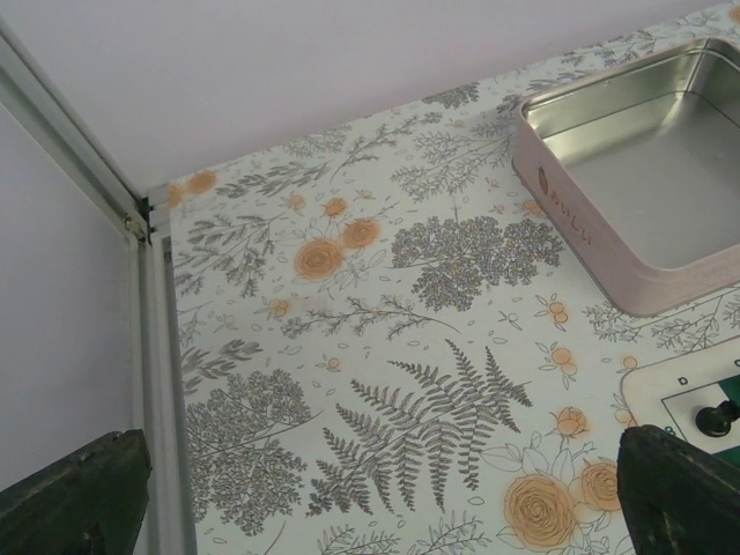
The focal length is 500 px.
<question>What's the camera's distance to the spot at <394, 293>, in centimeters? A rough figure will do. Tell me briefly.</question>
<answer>Roughly 38 cm from the viewpoint.</answer>
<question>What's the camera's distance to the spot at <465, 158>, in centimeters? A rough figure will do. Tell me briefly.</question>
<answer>Roughly 44 cm from the viewpoint.</answer>
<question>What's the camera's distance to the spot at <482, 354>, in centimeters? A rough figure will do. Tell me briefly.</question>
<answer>Roughly 34 cm from the viewpoint.</answer>
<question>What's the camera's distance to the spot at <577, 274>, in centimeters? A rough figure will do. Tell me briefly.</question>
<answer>Roughly 36 cm from the viewpoint.</answer>
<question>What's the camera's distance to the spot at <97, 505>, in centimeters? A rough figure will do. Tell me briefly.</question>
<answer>Roughly 8 cm from the viewpoint.</answer>
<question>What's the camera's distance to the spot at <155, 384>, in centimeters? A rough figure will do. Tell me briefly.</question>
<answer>Roughly 40 cm from the viewpoint.</answer>
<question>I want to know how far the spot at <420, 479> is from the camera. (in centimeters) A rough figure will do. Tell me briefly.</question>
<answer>Looks like 31 cm.</answer>
